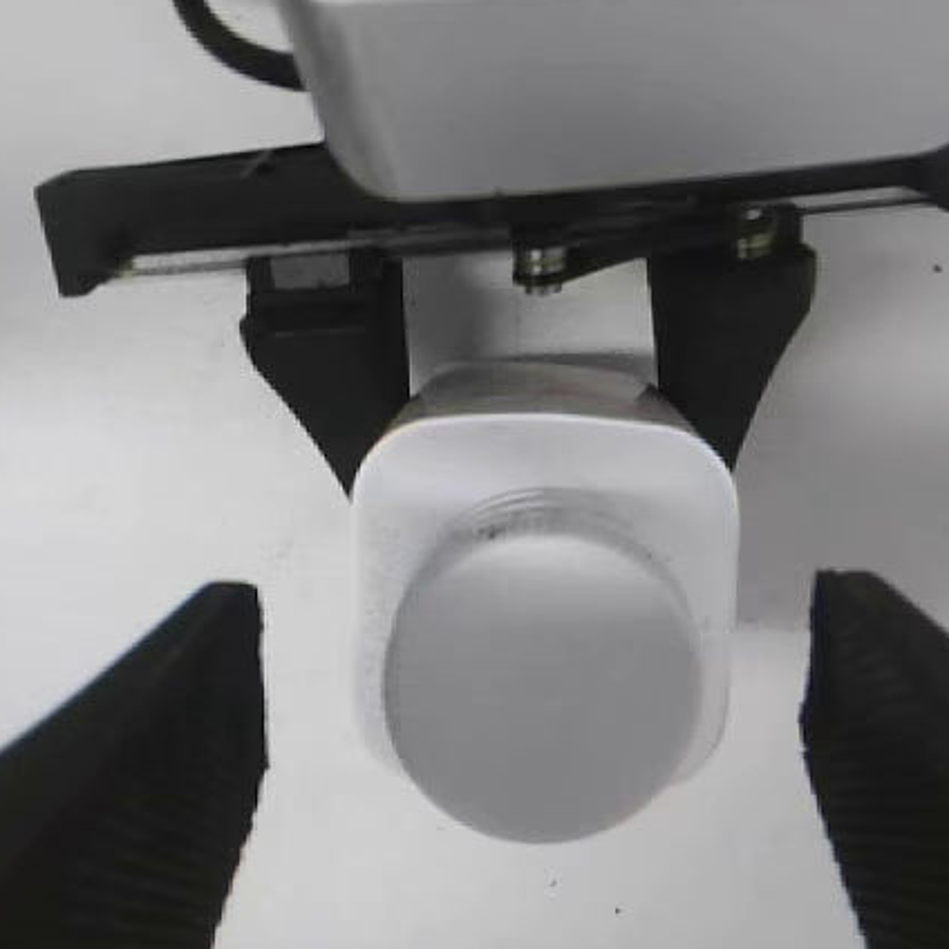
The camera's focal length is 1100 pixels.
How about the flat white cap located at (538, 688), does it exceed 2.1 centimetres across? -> yep
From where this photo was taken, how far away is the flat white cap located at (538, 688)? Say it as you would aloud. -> thirteen centimetres
